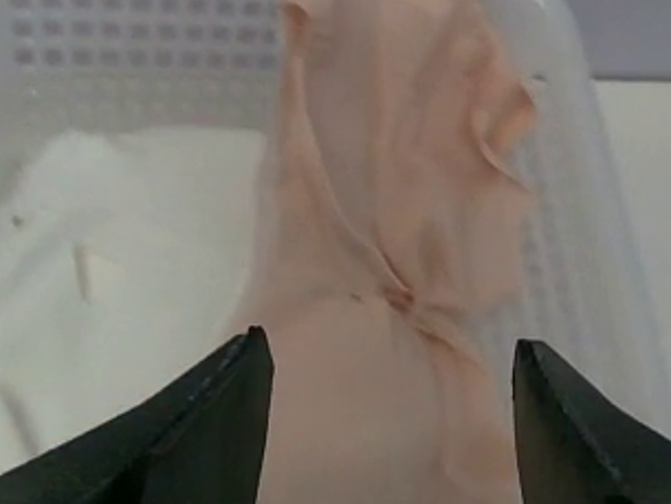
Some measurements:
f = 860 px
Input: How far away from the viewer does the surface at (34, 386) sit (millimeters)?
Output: Approximately 281 millimeters
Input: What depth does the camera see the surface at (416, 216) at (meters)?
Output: Approximately 0.338 meters
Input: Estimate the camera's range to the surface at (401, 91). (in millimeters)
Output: Approximately 330 millimeters
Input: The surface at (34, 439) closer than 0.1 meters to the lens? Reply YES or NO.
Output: NO
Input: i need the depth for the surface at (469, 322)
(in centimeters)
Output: Approximately 35.9 centimeters
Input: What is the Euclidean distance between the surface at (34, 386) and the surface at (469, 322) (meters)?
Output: Approximately 0.170 meters
